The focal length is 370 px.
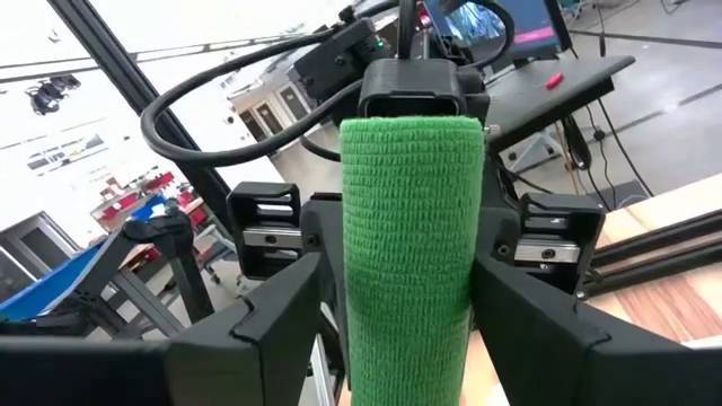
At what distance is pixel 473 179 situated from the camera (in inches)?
3.61

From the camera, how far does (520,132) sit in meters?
0.837

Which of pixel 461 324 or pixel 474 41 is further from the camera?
pixel 474 41

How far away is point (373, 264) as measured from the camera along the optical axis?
98 millimetres

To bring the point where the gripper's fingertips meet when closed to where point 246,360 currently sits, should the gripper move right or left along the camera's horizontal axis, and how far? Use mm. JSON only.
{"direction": "left", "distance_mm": 28}

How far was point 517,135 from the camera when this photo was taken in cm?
83.8

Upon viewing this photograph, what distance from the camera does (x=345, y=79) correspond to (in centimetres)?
22.9

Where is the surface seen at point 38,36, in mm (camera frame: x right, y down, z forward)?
(-3040, -1579, 3418)

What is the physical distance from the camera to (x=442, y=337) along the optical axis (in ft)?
0.335

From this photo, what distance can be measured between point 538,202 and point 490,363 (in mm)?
418

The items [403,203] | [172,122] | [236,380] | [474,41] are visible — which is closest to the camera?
[236,380]

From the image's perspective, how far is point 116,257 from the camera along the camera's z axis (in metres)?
0.641

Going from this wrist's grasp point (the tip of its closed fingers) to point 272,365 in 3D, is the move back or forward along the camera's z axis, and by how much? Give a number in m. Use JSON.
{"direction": "back", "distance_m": 0.045}

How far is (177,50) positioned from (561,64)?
4223 mm

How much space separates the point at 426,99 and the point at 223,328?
0.140 meters

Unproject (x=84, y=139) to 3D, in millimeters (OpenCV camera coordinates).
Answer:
(-3173, -743, 4138)

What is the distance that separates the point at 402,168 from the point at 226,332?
0.169ft

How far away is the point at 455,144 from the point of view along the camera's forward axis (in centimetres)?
8.6

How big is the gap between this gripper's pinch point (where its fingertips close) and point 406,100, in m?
0.092

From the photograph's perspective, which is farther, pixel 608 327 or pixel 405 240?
pixel 405 240

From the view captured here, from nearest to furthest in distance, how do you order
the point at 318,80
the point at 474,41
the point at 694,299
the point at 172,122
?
the point at 318,80
the point at 694,299
the point at 172,122
the point at 474,41

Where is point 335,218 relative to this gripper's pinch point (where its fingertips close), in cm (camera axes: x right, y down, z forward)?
(-2.2, -1.2, 5.3)

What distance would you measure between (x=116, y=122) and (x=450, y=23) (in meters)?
4.596

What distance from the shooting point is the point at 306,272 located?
0.088 meters

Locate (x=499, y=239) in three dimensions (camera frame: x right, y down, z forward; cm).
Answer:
(6.4, 1.6, 16.9)

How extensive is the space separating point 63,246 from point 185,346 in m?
5.158
